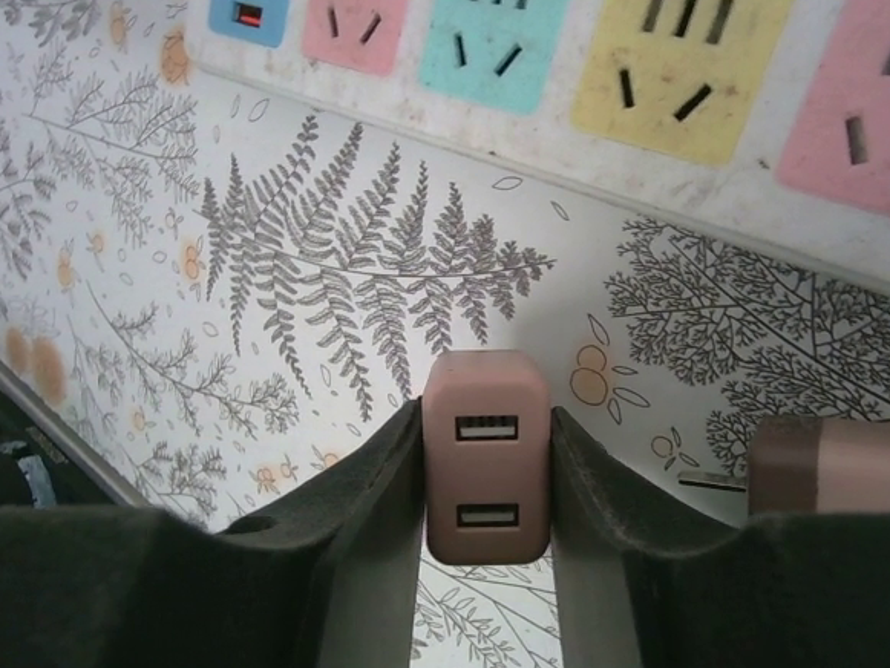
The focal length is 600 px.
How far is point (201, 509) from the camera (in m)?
0.276
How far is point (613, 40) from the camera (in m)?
0.116
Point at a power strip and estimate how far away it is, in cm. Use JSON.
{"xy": [682, 54], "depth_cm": 11.0}
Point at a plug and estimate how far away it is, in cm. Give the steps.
Position in the image: (487, 475)
Edges: (425, 458), (547, 458)
Size in pixels = 547 - 425 = 122 px
True size ≈ 2.5 cm
Distance = focal length · true size / size in pixels = 600 · 2.5 / 122 = 12.3 cm
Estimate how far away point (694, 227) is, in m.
0.115
